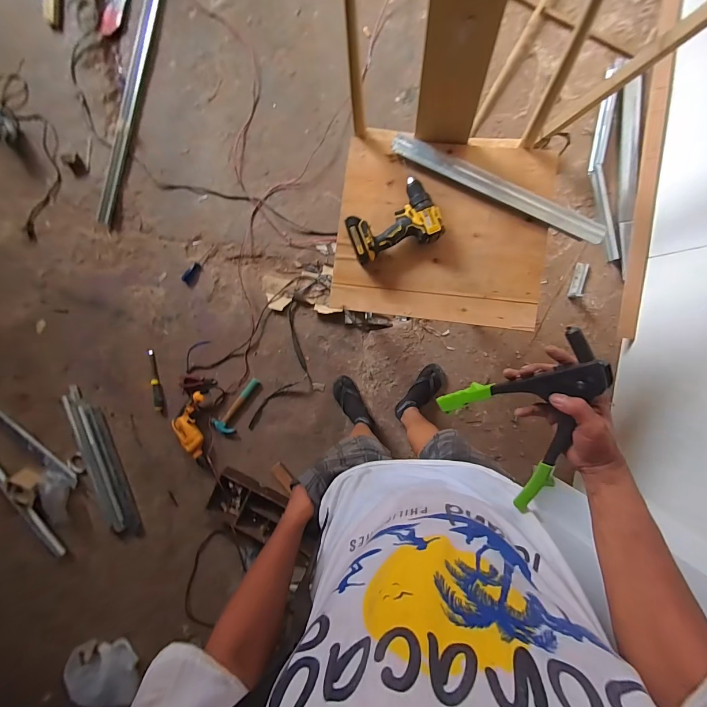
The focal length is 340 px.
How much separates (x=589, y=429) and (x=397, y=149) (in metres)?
0.791

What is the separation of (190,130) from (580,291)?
1.629 metres

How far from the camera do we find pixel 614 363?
4.140 ft

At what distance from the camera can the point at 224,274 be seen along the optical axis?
4.562ft

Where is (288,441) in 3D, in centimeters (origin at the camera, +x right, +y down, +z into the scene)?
(-27.9, 37.5, 145.0)

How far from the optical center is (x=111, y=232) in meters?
1.459

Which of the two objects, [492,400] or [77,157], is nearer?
[492,400]

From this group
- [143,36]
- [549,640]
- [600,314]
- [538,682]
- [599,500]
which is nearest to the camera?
[538,682]

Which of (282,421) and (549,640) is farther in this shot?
(282,421)

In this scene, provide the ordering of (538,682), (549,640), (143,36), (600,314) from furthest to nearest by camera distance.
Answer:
(143,36), (600,314), (549,640), (538,682)

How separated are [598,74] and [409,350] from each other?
116.5 centimetres

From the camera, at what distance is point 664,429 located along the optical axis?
3.362 feet

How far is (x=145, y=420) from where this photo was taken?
5.100 ft

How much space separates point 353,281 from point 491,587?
29.06 inches

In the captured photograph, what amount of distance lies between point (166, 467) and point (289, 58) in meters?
1.809

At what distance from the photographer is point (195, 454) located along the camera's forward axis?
57.96 inches

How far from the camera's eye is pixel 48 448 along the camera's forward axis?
169.6 cm

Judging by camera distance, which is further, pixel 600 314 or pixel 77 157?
pixel 77 157

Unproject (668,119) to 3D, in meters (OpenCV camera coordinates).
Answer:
(1.020, -0.758, 1.103)

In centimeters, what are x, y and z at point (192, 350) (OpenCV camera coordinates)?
(-68.3, -1.1, 144.6)

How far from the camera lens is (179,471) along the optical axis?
156.0cm

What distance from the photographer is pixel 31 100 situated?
58.59 inches

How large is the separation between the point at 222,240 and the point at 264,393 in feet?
2.158
